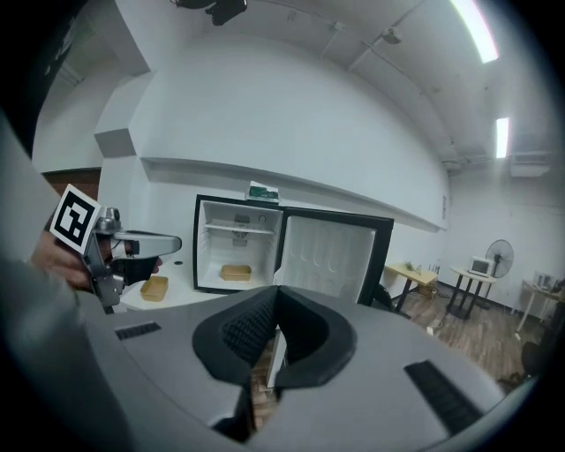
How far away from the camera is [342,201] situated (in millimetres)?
1186

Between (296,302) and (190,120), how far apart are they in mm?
1125

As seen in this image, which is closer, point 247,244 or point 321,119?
point 247,244

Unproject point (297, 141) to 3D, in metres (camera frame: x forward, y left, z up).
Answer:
(0.871, -0.115, 0.587)

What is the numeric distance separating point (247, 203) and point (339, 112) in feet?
3.935

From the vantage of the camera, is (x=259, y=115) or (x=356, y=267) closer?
(x=356, y=267)

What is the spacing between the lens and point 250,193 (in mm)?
633

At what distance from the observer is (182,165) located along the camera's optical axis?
31.61 inches

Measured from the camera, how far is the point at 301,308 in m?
0.079

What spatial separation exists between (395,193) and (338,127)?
3.336ft

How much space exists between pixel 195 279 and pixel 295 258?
492mm

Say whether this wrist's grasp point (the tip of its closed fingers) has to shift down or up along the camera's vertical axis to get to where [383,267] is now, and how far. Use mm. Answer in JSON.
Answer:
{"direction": "down", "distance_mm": 70}

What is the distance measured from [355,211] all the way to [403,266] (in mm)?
1319

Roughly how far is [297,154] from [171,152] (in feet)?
2.798

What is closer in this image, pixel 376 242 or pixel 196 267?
pixel 376 242

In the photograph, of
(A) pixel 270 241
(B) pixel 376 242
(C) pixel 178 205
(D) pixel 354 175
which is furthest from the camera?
(D) pixel 354 175

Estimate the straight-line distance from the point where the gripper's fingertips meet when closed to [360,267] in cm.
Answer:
34.3

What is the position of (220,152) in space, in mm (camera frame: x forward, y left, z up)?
(744, 391, 448)

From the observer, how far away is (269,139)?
2.673 ft

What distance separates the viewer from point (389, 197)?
1223mm

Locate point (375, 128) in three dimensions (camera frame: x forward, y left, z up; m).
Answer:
(1.091, -1.021, 1.031)

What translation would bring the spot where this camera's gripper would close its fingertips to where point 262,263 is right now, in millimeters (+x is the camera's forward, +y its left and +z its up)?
(742, 120, -215)

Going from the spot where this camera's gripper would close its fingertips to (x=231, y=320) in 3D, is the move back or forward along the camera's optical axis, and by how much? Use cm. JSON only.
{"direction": "back", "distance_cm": 4.9}

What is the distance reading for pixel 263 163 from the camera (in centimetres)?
82.5

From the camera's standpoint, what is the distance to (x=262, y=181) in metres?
0.979

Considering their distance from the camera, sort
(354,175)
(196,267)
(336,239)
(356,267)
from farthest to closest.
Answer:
(354,175), (196,267), (336,239), (356,267)

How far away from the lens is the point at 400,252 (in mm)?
1608
